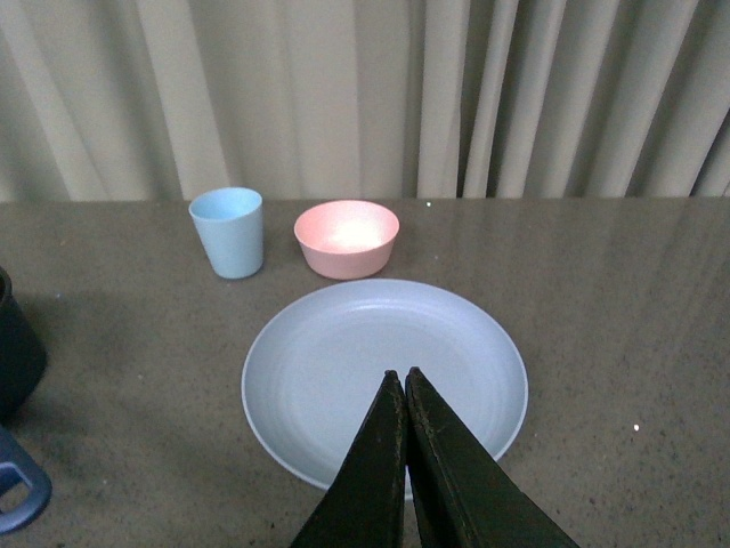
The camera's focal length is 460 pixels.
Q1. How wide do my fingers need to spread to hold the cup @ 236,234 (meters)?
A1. Approximately 0.064 meters

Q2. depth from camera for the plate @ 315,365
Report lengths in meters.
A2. Approximately 0.385 meters

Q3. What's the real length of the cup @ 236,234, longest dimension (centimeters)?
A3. Approximately 10.1 centimeters

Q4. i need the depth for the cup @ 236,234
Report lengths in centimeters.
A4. Approximately 46.4 centimeters

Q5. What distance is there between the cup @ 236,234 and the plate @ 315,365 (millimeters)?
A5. Approximately 168 millimeters

